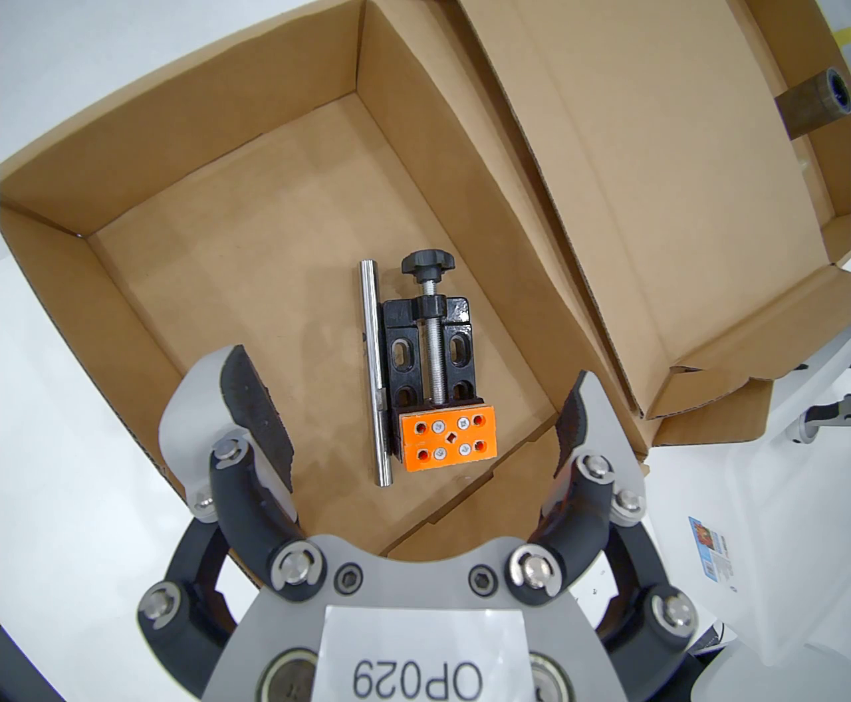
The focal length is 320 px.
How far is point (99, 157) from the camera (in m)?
0.147
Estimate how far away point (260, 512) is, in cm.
6.9
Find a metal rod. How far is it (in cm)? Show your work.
Pixel: (367, 266)
Edge pixels: (367, 259), (385, 486)
Apparent size = √((385 − 367)² + (486 − 259)²) = 228 px
Physical size ≈ 15.0 cm
Depth = focal length × physical size ÷ apparent size = 320 × 15.0 ÷ 228 = 21.1 cm
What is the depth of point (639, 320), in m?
0.202
